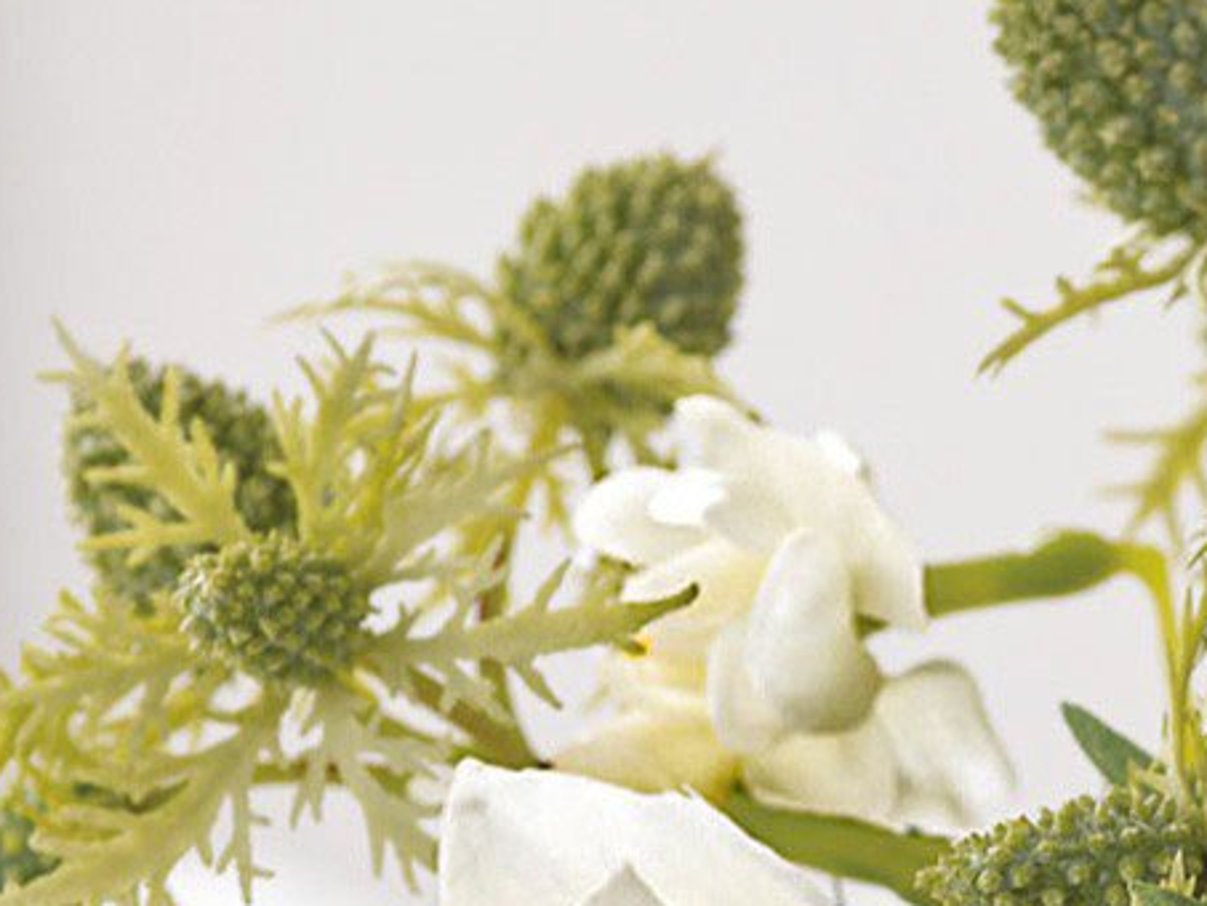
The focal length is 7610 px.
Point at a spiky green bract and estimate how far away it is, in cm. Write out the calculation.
Pixel: (273, 651)
Edge pixels: (35, 827), (534, 459)
Size in the image = √((534 - 35)² + (827 - 459)²) = 620 px
Real size ≈ 4.8 cm
Depth = focal length × real size / size in the image = 7610 × 4.8 / 620 = 58.9 cm
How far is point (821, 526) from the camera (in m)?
0.60
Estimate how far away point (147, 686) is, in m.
0.59
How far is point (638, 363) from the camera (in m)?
0.63
